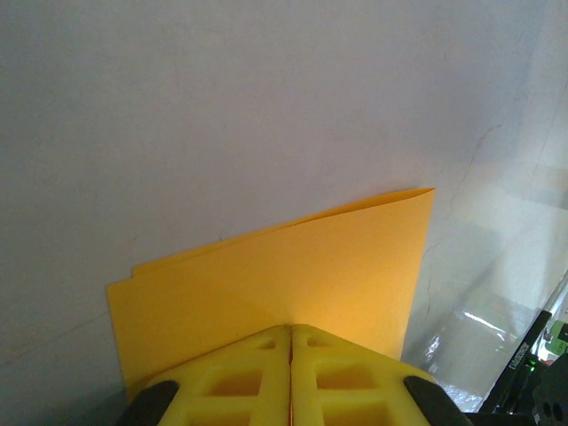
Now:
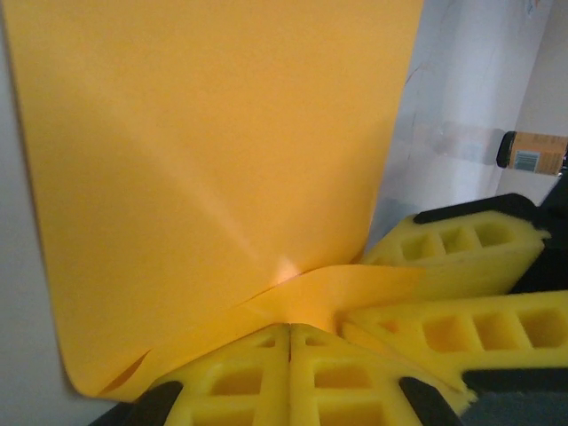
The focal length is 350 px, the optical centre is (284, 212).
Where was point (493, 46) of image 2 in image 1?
[543, 144]
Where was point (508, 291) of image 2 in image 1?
out of view
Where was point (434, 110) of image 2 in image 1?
[458, 255]
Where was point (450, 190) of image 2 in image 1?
[499, 283]
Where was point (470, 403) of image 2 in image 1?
out of view
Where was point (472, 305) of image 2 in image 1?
out of view
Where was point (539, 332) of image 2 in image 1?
out of view
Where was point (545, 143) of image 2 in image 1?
out of view
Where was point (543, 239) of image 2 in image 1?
out of view
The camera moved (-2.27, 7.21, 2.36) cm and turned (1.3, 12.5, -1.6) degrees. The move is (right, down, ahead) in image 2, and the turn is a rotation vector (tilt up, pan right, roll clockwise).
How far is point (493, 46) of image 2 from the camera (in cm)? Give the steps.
In image 1: (543, 144)
Lens distortion: small
Without the rotation = (543, 144) rotated by (-1.3, -12.5, 1.6) degrees = (441, 165)
Parallax in y = 165 − 46 = 119 px
Pixels from centre = 165 − 212 = -47 px
Depth = (focal length × move down − pixels from centre × move ahead) ÷ parallax = (350 × 7.21 − (-47) × 2.36) ÷ 119 = (2523.5 − (-110.92)) ÷ 119 = 2634.42 ÷ 119 = 22.1 cm
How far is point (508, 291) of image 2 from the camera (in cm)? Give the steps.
In image 1: out of view, so can't triangulate
Depth by eye ≈ 11.3 cm
